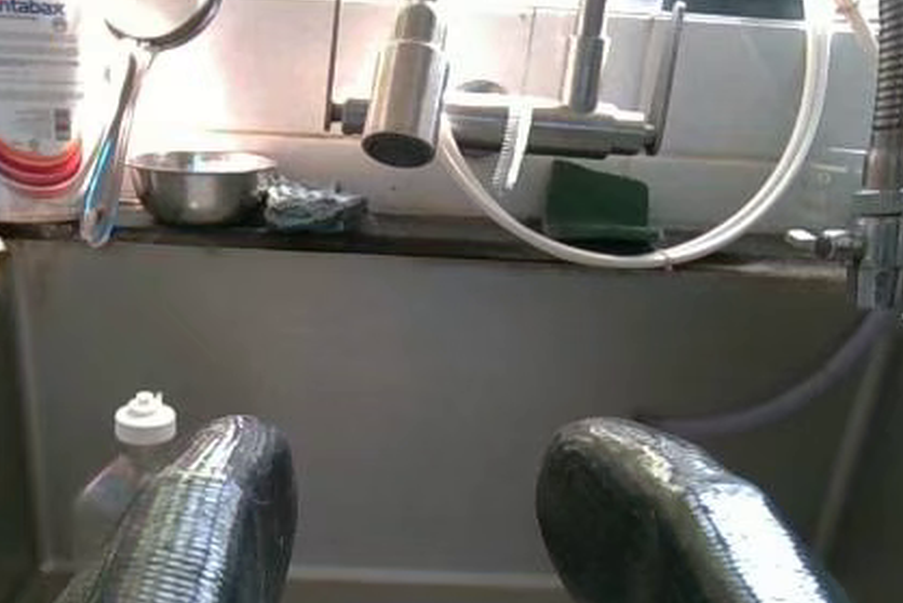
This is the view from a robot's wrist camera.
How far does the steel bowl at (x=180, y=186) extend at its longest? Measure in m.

0.072

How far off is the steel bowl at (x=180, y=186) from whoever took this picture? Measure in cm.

47.9

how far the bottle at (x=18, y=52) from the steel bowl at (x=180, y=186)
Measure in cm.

10.5

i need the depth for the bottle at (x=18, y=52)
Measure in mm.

447

